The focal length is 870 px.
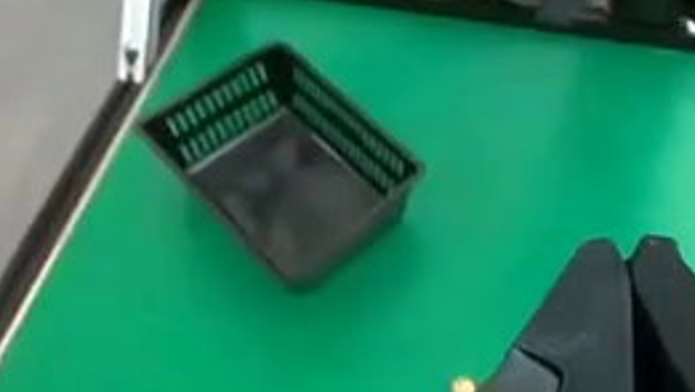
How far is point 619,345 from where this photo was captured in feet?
0.240

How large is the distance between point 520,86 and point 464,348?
209 mm

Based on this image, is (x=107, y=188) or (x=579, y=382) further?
(x=107, y=188)

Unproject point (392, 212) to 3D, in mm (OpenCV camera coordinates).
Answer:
(31, 10, 553)

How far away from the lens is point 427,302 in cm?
54.4

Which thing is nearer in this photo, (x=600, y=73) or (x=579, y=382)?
(x=579, y=382)

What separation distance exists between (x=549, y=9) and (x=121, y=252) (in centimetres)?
32.0

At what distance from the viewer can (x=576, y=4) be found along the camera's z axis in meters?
0.405

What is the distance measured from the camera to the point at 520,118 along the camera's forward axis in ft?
2.019

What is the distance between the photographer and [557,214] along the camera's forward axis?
1.863ft

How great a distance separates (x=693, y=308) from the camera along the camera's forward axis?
0.262 feet

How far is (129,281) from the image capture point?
0.578 meters

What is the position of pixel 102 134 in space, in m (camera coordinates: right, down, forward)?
(-0.160, -0.043, 0.641)

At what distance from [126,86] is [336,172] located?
171mm

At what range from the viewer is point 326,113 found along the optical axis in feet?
1.959

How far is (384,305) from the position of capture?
54.7 cm

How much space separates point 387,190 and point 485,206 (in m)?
0.066

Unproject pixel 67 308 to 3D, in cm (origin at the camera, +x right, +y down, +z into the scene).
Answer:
(-16.0, 6.5, 57.2)

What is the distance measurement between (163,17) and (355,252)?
266 millimetres

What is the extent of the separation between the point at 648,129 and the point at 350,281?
236 mm
